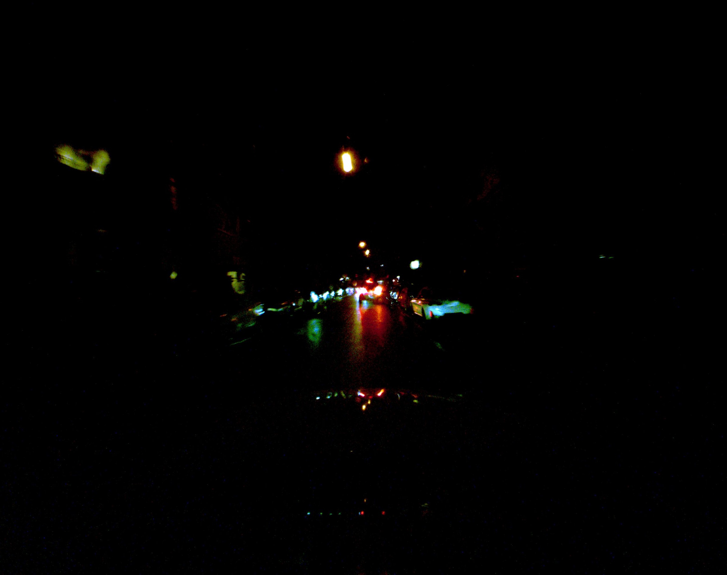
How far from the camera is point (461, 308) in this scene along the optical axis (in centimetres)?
1004

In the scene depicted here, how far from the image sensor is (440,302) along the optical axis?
10.1 m

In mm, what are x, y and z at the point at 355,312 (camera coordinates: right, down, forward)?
(-734, 1517, 15545)

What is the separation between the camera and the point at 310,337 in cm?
861

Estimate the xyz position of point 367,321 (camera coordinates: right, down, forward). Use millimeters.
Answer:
(-55, 1560, 11943)

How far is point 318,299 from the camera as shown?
15705mm

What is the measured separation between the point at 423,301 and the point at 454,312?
1385 mm

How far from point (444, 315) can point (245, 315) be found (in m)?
7.15

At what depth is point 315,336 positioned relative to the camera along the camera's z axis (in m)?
8.96

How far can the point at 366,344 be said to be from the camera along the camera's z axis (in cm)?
746

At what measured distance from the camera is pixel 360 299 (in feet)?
75.8

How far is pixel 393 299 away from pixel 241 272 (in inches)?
439

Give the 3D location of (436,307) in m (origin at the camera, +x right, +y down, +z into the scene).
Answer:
(2.52, 0.77, 10.08)

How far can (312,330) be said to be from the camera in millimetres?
10016

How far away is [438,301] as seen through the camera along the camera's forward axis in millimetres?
10080
